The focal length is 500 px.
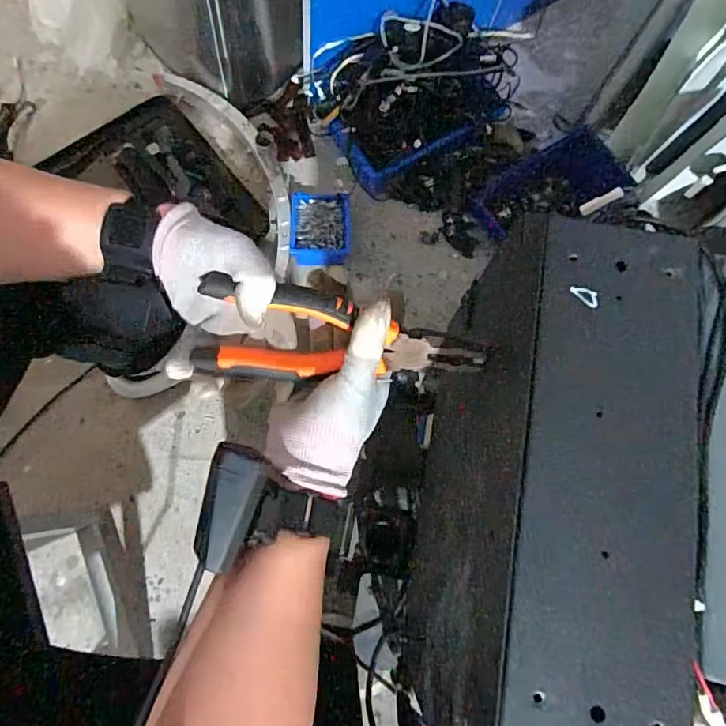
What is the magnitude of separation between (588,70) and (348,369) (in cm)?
99.5

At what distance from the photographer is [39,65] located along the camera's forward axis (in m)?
0.95

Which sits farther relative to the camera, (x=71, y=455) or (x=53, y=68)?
(x=53, y=68)

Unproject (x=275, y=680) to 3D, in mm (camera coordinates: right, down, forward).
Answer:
(-49, 173, 280)

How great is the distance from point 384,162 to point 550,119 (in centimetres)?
36.6

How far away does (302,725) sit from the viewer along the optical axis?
273 millimetres

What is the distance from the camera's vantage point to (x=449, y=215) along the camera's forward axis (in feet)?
3.05

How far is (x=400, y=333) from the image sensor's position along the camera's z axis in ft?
1.13

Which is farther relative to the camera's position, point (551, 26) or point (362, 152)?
point (551, 26)

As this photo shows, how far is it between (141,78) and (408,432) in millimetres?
924

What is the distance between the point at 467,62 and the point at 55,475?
3.201ft

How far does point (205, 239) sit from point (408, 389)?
1.336 feet

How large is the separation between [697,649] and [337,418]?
0.21 meters

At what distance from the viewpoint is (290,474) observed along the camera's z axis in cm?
32.1

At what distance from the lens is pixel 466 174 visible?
0.91m

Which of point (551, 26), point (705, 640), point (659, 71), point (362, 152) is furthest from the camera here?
point (551, 26)

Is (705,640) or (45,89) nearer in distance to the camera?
(705,640)

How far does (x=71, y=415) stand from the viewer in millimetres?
829

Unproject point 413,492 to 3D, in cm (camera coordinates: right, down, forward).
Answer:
(6.2, 16.6, 66.9)

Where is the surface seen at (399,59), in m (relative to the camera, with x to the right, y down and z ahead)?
(0.058, -0.510, 0.824)

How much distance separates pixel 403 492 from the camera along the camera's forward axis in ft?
2.20

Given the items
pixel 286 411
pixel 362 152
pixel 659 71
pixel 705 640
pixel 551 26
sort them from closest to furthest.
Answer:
pixel 705 640 → pixel 286 411 → pixel 659 71 → pixel 362 152 → pixel 551 26

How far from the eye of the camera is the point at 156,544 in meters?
0.80
